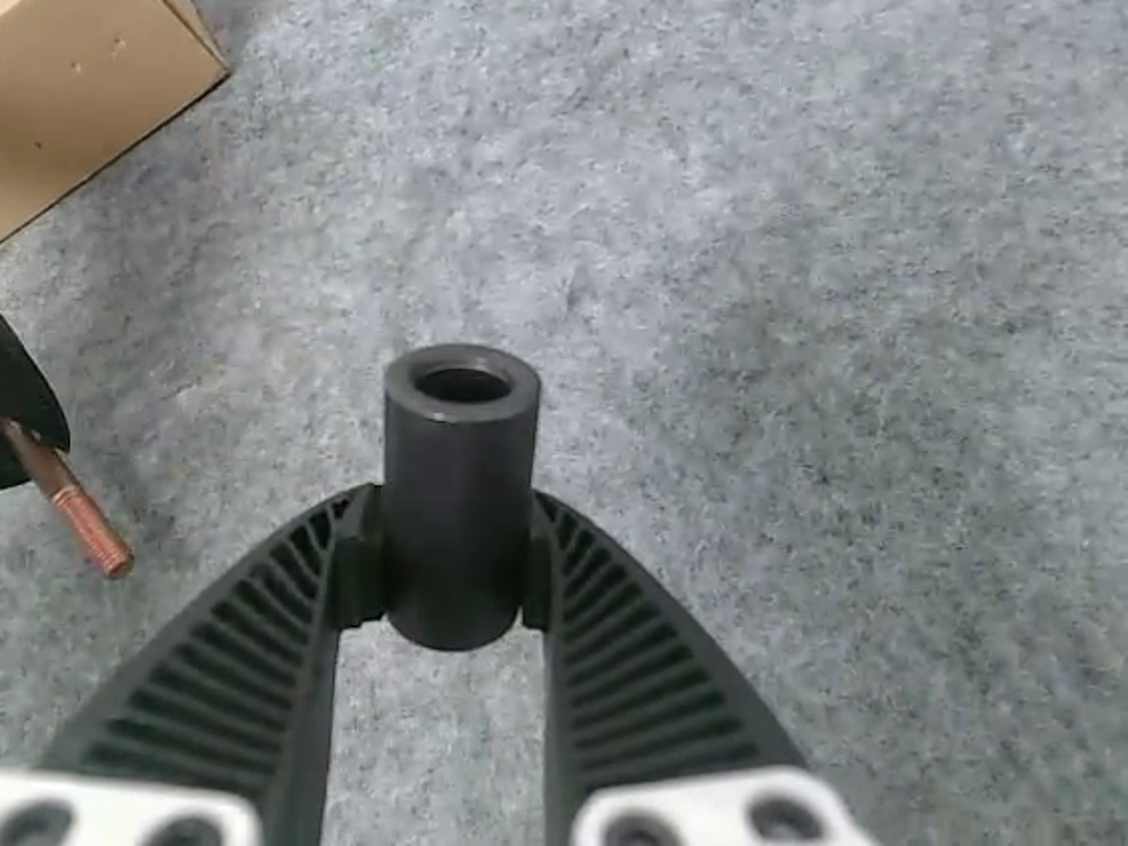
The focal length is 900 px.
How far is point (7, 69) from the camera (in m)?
0.289
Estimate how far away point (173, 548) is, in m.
0.267
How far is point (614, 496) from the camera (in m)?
0.232
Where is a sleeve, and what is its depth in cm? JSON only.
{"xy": [461, 456], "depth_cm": 11.1}
